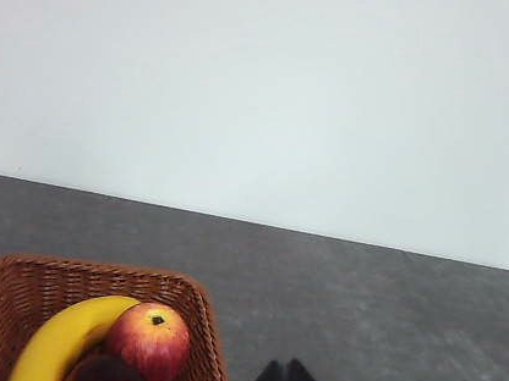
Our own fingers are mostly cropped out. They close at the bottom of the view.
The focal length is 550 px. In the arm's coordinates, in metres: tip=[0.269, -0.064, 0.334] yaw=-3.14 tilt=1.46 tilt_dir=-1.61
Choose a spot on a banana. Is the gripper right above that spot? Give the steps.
Banana: pixel (44, 366)
Spot straight below the gripper: below the picture
Error right in the picture ≈ -0.113 m
Error up in the picture ≈ 0.240 m
Picture right, in the arm's axes = (cos(yaw), sin(yaw)) = (cos(-3.14), sin(-3.14)) = (-1.000, -0.002)
Picture up, in the arm's axes = (-sin(yaw), cos(yaw)) = (0.002, -1.000)
Move = error right × picture right + error up × picture up = -0.113 × (-1.000, -0.002) + 0.240 × (0.002, -1.000) = (0.113, -0.240) m
New position = tip + move = (0.269, -0.064) + (0.113, -0.240) = (0.382, -0.304) m
Distance to move = √(0.113² + (-0.240)²) = 0.265 m
Lined up (within 0.02 m)? 0.265 ≥ 0.02, so no
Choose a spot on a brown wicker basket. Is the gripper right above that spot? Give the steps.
Brown wicker basket: pixel (192, 353)
Spot straight below the gripper: below the picture
Error right in the picture ≈ -0.006 m
Error up in the picture ≈ 0.309 m
Picture right, in the arm's axes = (cos(yaw), sin(yaw)) = (cos(-3.14), sin(-3.14)) = (-1.000, -0.002)
Picture up, in the arm's axes = (-sin(yaw), cos(yaw)) = (0.002, -1.000)
Move = error right × picture right + error up × picture up = -0.006 × (-1.000, -0.002) + 0.309 × (0.002, -1.000) = (0.007, -0.309) m
New position = tip + move = (0.269, -0.064) + (0.007, -0.309) = (0.276, -0.373) m
Distance to move = √(0.007² + (-0.309)²) = 0.309 m
Lined up (within 0.02 m)? 0.309 ≥ 0.02, so no
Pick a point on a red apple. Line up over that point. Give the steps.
Red apple: pixel (151, 343)
Spot straight below the gripper: below the picture
Error right in the picture ≈ -0.042 m
Error up in the picture ≈ 0.272 m
Picture right, in the arm's axes = (cos(yaw), sin(yaw)) = (cos(-3.14), sin(-3.14)) = (-1.000, -0.002)
Picture up, in the arm's axes = (-sin(yaw), cos(yaw)) = (0.002, -1.000)
Move = error right × picture right + error up × picture up = -0.042 × (-1.000, -0.002) + 0.272 × (0.002, -1.000) = (0.043, -0.272) m
New position = tip + move = (0.269, -0.064) + (0.043, -0.272) = (0.312, -0.336) m
Distance to move = √(0.043² + (-0.272)²) = 0.275 m
Lined up before moving (within 0.02 m)? 0.275 ≥ 0.02, so no
